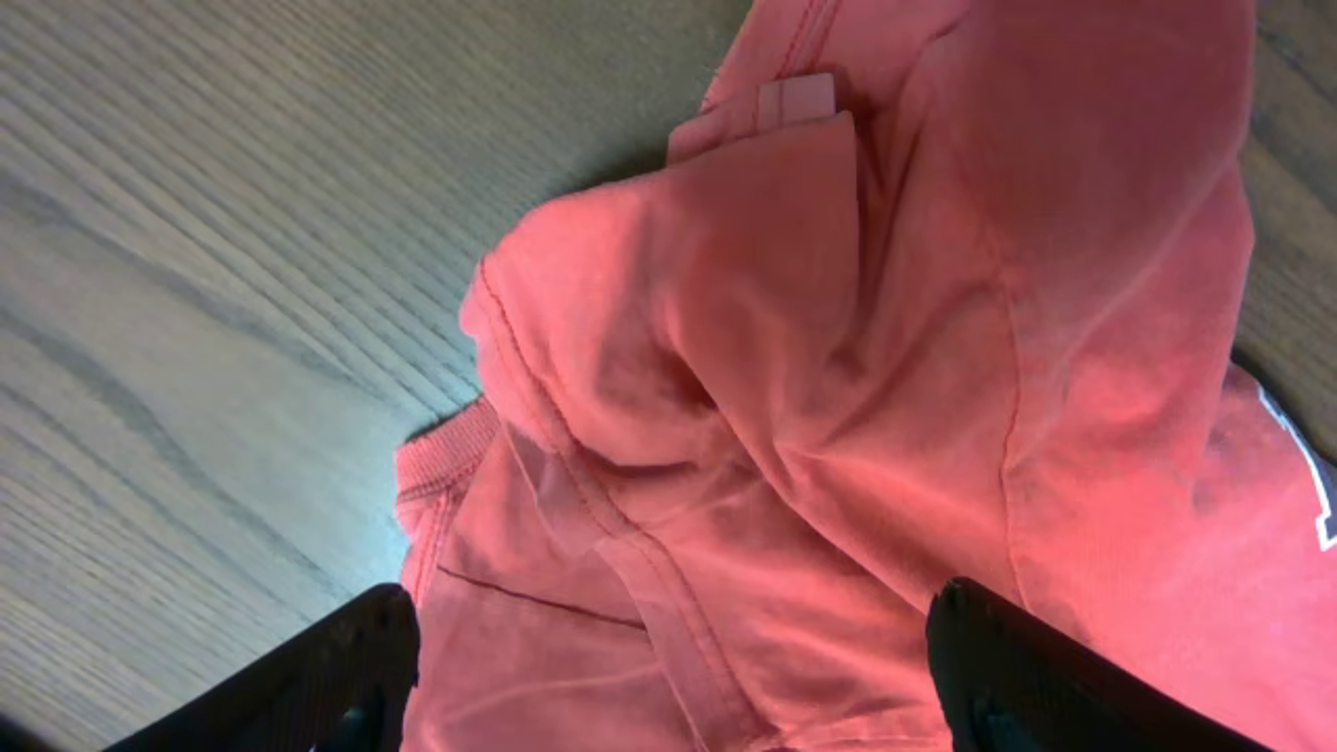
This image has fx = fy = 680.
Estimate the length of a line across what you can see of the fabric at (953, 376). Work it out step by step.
True span ≈ 21.4 cm
Endpoints: (481, 376), (1252, 376)
Span in pixels = 1252 - 481 = 771 px
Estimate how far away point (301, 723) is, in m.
0.068
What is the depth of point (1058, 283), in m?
0.158
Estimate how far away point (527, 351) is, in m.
0.180
